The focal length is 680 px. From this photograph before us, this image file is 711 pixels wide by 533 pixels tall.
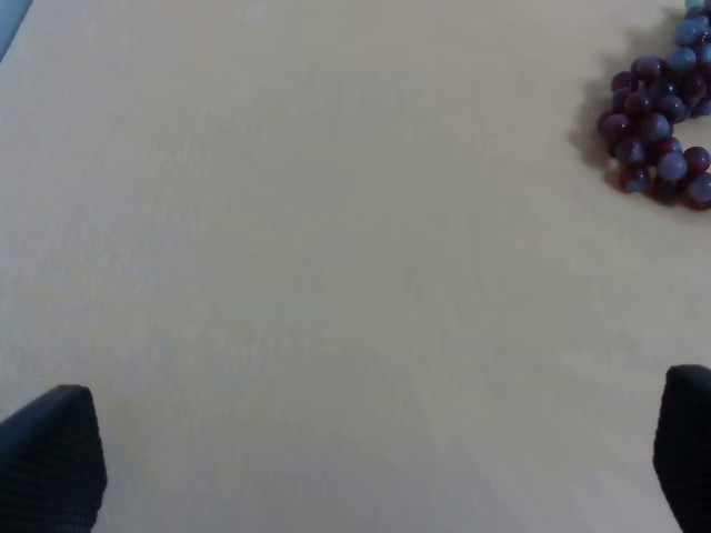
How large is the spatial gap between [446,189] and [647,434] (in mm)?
197

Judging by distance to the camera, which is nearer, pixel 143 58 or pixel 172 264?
pixel 172 264

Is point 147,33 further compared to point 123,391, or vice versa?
point 147,33

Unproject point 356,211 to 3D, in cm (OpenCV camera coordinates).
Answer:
(-0.2, -3.7, 44.8)

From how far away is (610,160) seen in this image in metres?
0.490

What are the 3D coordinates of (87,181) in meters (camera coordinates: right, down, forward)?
(-0.176, -0.056, 0.442)

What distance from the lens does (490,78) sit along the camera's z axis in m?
0.527

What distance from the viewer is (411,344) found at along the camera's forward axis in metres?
0.398

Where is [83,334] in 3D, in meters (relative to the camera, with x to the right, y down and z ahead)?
(-0.155, 0.038, 0.385)

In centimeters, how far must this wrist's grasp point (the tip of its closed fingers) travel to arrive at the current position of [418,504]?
24.9

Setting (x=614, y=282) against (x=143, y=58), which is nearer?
(x=614, y=282)

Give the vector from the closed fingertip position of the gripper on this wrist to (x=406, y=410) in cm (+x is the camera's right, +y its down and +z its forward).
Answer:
(2.3, 5.1, 25.6)

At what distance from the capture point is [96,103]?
0.478m

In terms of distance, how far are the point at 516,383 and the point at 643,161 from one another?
0.186 meters

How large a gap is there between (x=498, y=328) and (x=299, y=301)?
121mm

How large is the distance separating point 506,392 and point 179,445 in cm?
18.1

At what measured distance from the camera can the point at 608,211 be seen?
46.4cm

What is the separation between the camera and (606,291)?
42.9 centimetres

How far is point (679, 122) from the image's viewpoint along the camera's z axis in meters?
0.509

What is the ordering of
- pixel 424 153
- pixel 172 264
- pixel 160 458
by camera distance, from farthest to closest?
1. pixel 424 153
2. pixel 172 264
3. pixel 160 458

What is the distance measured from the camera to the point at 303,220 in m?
0.440

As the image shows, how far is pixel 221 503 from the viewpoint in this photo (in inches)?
13.49

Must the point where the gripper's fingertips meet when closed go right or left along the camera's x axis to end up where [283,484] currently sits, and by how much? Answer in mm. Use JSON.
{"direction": "left", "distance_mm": 42}

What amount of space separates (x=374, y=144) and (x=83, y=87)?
211 millimetres

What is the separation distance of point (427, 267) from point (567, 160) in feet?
0.468

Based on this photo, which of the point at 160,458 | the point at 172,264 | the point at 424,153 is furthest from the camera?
the point at 424,153

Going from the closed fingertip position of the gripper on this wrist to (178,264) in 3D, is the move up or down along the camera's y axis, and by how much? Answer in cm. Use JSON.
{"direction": "up", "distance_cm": 3.0}
